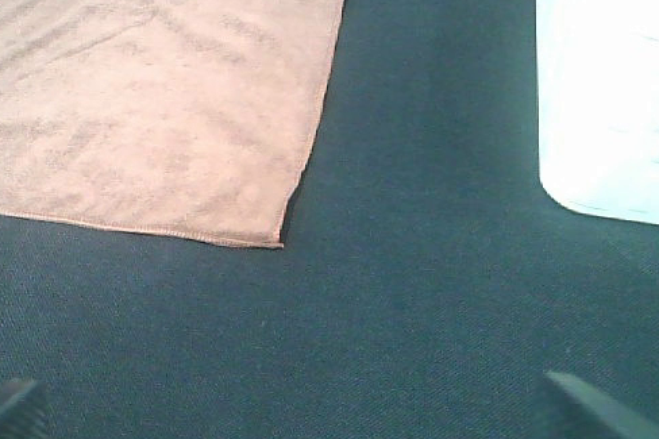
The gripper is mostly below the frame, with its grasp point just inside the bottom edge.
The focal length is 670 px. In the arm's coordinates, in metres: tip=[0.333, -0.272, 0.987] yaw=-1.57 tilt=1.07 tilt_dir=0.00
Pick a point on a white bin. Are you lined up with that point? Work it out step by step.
White bin: pixel (628, 85)
Spot straight below the gripper: below the picture
Gap right in the picture ≈ 0.192 m
Gap up in the picture ≈ 0.253 m
Picture right, in the arm's axes = (cos(yaw), sin(yaw)) = (cos(-1.57), sin(-1.57)) = (0.001, -1.000)
Picture up, in the arm's axes = (-sin(yaw), cos(yaw)) = (1.000, 0.001)
Move = gap right × picture right + gap up × picture up = 0.192 × (0.001, -1.000) + 0.253 × (1.000, 0.001) = (0.253, -0.192) m
New position = tip + move = (0.333, -0.272) + (0.253, -0.192) = (0.586, -0.464) m
Distance to move = √(0.253² + (-0.192)²) = 0.318 m
Lined up (within 0.02 m)? 0.318 ≥ 0.02, so no
